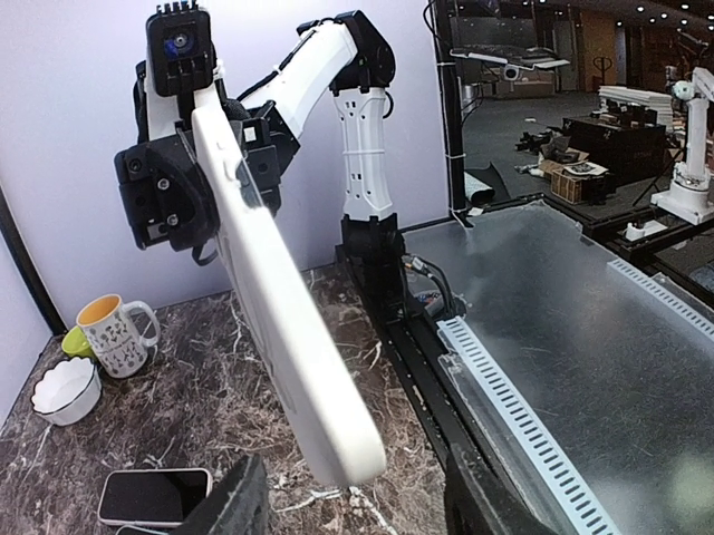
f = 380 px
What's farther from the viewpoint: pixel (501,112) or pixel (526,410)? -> pixel (501,112)
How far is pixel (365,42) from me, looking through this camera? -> 42.2 centimetres
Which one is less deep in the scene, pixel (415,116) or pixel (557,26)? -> pixel (415,116)
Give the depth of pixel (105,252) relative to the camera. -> 73.0 centimetres
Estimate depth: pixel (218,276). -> 81.3 centimetres
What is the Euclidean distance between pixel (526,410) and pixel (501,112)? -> 572.0 centimetres
